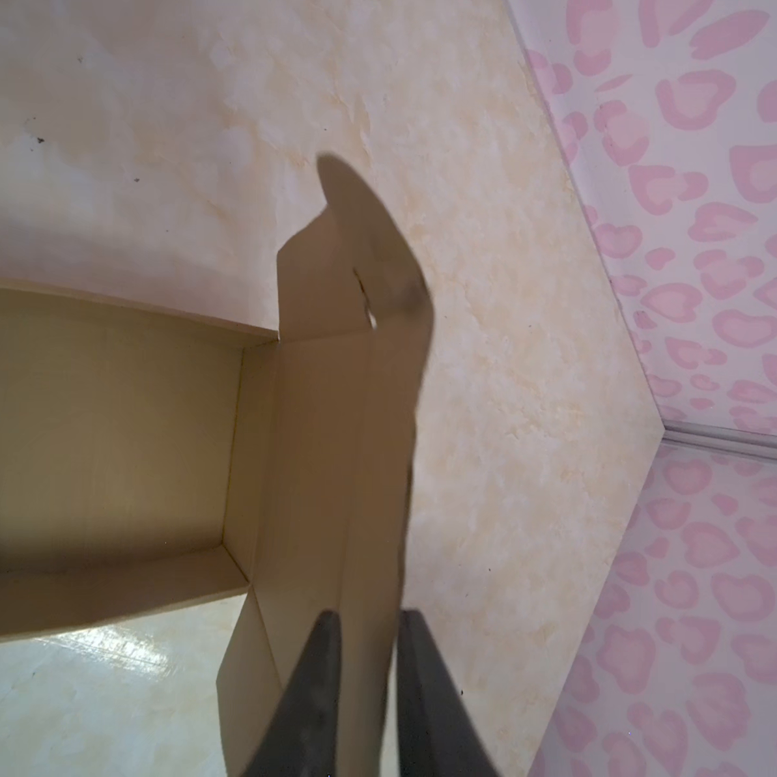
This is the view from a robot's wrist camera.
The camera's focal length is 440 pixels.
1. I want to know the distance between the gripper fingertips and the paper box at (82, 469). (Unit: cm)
~22.7 centimetres
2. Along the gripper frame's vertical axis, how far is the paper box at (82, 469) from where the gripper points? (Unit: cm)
6.6 centimetres down
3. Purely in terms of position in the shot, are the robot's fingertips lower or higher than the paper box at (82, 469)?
lower
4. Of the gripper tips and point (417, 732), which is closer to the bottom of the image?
point (417, 732)
